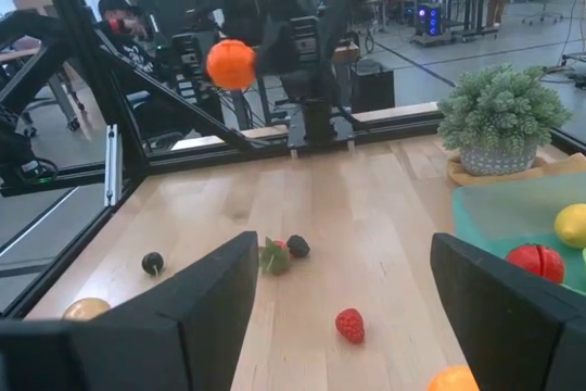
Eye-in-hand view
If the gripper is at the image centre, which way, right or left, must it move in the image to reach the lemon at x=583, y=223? right
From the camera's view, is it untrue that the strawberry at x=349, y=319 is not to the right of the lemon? no
